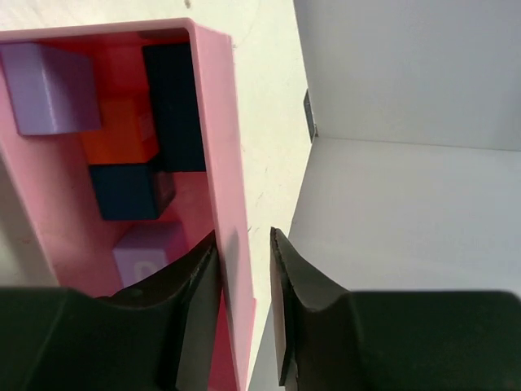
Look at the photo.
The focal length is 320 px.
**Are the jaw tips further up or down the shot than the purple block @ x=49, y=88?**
down

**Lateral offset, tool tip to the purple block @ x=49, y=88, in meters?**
0.066 left

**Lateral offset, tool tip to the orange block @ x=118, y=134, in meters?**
0.055 left

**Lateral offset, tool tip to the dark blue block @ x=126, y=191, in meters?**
0.056 left

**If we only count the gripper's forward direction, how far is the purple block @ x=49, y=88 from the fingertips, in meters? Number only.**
0.016

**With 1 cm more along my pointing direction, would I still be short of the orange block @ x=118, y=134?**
yes

